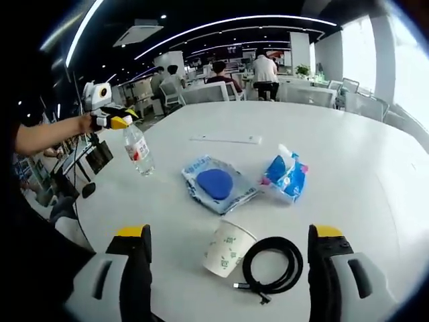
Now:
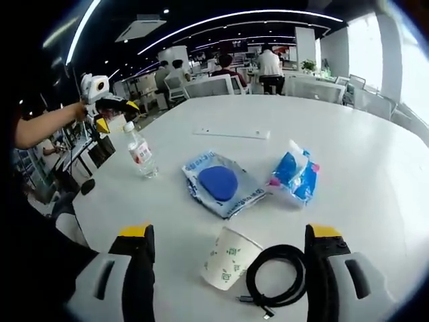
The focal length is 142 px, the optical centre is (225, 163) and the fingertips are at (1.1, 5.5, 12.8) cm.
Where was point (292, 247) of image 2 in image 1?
[284, 239]
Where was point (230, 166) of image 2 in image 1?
[226, 169]
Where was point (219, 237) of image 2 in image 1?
[217, 229]
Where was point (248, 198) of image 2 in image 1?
[242, 196]
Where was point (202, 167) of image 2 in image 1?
[200, 170]
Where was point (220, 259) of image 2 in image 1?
[219, 247]
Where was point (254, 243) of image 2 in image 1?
[249, 234]
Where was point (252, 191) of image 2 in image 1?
[245, 190]
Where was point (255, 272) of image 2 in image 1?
[250, 262]
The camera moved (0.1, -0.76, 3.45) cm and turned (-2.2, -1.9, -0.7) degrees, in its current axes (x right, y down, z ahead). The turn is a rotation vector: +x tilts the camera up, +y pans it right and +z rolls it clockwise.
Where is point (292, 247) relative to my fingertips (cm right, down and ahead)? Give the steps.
Match in image 1: (284, 239)
Lens distortion: too large to triangulate
Depth by eye ≈ 18.9 cm
Right of the camera ≈ 11.2 cm
Down from the camera ≈ 14.2 cm
From the fingertips = (right, down, depth) - fingertips = (11.2, 14.2, 18.9) - (1.1, 5.5, 12.8) = (10.1, 8.7, 6.1) cm
Would closing now pinch that exact spot? no
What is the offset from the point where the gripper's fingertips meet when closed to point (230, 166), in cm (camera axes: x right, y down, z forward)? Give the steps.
Match in image 1: (226, 169)
Lens distortion: small
With the camera's turn undone = (226, 169) rotated by (2.2, 1.9, 0.7) degrees = (231, 164)
Parallax in y = 164 - 166 = -2 px, too small to triangulate
Depth by eye ≈ 35.7 cm
Right of the camera = (x - centre x) × depth / focal length = (230 - 225) × 35.7 / 142 = 1.3 cm
Down from the camera = (y - centre y) × depth / focal length = (166 - 163) × 35.7 / 142 = 0.8 cm
From the fingertips = (right, down, depth) - fingertips = (1.3, 0.8, 35.7) - (1.1, 5.5, 12.8) = (0.2, -4.7, 22.9) cm
Would closing now pinch that exact spot? no
